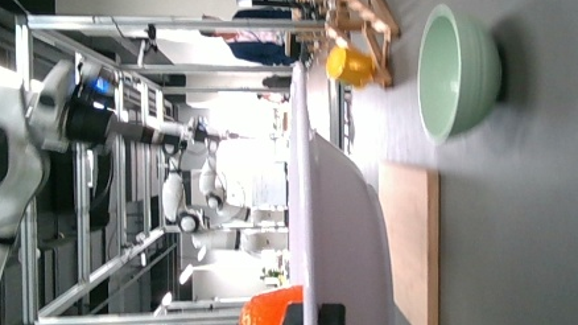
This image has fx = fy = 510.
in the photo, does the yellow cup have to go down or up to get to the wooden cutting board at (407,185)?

down

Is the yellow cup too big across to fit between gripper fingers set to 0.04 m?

yes

